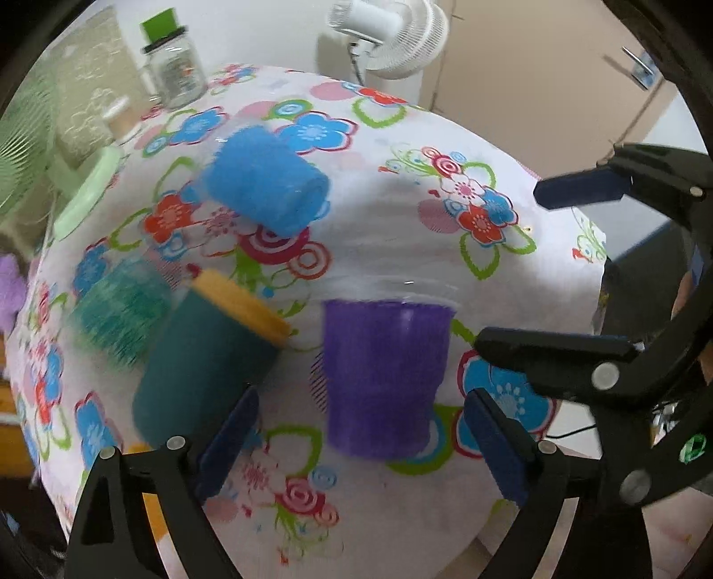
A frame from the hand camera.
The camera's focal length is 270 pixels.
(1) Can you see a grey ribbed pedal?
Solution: nope
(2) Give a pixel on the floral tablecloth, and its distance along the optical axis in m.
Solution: [401, 223], 0.199 m
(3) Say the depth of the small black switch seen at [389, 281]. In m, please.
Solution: small black switch not visible
